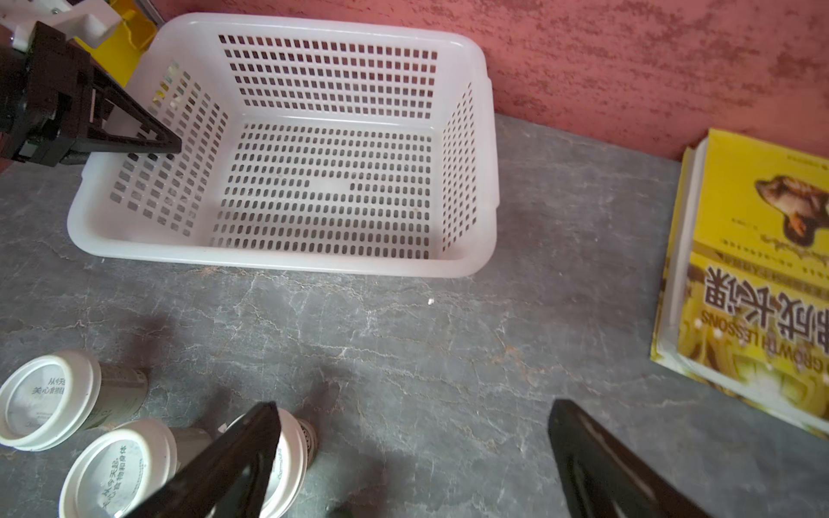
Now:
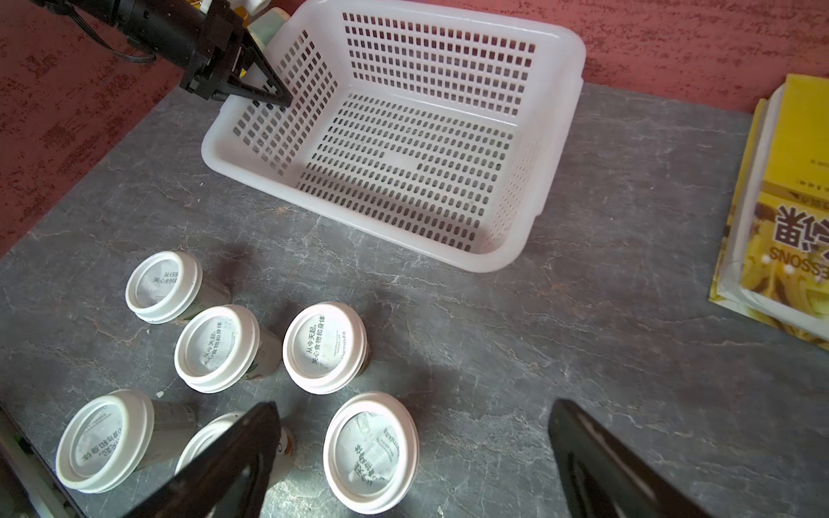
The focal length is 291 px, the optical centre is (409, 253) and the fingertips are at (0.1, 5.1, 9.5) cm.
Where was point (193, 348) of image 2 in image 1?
[87, 485]
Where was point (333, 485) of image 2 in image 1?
out of view
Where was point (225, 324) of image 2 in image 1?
[131, 448]
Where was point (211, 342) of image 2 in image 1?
[113, 472]
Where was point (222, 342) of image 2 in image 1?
[127, 471]
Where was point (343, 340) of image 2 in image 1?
[279, 458]
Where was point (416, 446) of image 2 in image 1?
out of view
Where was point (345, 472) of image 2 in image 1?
out of view
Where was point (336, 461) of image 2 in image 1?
out of view
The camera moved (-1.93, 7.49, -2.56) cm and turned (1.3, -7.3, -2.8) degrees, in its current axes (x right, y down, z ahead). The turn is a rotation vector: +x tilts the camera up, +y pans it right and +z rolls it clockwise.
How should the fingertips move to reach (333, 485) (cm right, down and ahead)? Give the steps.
Match in image 1: out of view, so can't triangulate
Depth ≈ 20.5 cm
Right of the camera ≈ -5.4 cm
Down from the camera ≈ 15.3 cm
Offset = (right, down, depth) - fingertips = (-5.4, 15.3, 20.5) - (0.1, 5.1, 9.5) = (-5.5, 10.2, 11.0) cm
Between the fingers? no
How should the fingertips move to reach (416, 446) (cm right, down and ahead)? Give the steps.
Match in image 1: out of view, so can't triangulate
Depth ≈ 21.3 cm
Right of the camera ≈ 0.5 cm
Down from the camera ≈ 13.2 cm
Offset = (right, down, depth) - fingertips = (0.5, 13.2, 21.3) - (0.1, 5.1, 9.5) = (0.4, 8.1, 11.8) cm
Between the fingers? no
